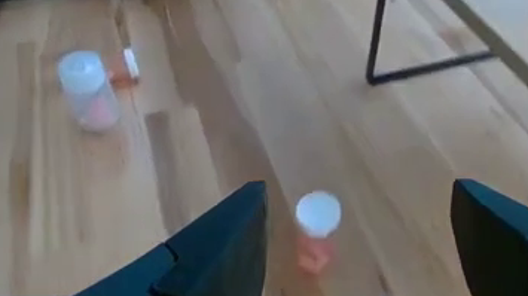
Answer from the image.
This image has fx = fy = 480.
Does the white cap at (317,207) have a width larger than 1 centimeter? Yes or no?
Yes
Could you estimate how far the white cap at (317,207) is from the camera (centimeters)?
28.7 centimeters
